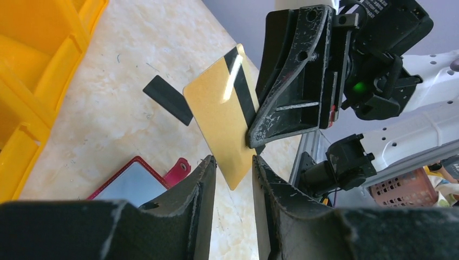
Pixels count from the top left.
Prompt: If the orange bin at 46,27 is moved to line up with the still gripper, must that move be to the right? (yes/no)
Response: Yes.

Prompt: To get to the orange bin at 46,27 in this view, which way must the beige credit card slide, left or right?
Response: Left.

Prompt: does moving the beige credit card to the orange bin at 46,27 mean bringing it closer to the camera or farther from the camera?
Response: Farther.

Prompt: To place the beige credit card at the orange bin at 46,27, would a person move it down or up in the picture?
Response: Up.

